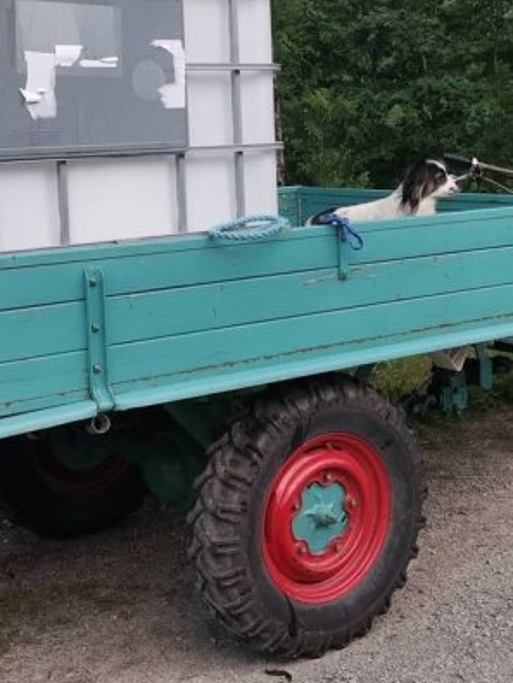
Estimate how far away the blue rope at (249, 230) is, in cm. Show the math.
Endpoints: (207, 233), (290, 222)
True span ~ 26.0 cm
Apparent span = sqrt((290 - 207)**2 + (233 - 222)**2) = 84 px
Focal length ~ 1180 px
Depth = focal length * true span / apparent span = 1180 * 26.0 / 84 = 365.2 cm
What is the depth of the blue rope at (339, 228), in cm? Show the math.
Endpoints: (316, 215), (364, 245)
True span ~ 18.3 cm
Apparent span = sqrt((364 - 316)**2 + (245 - 215)**2) = 57 px
Depth = focal length * true span / apparent span = 1180 * 18.3 / 57 = 378.8 cm
